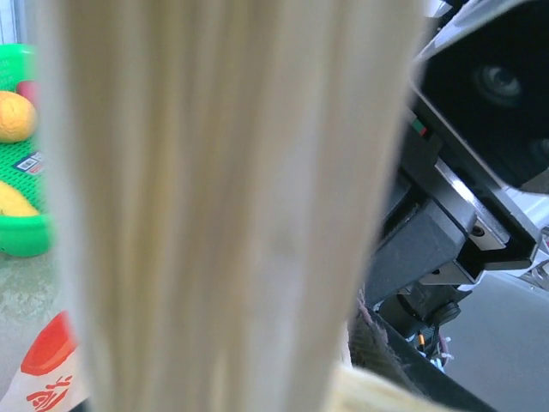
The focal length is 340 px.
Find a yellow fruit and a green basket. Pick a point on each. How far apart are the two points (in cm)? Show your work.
Yellow fruit: pixel (18, 113), depth ≈ 47.4 cm
Green basket: pixel (26, 236), depth ≈ 34.6 cm
Difference across the image ≈ 19.5 cm
Depth difference = 47.4 − 34.6 = 12.8 cm
Total distance = √(difference across the image² + depth difference²) = √(19.5² + 12.8²) = 23.3 cm
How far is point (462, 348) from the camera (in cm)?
56.0
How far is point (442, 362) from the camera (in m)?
0.52
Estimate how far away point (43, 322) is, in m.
0.35
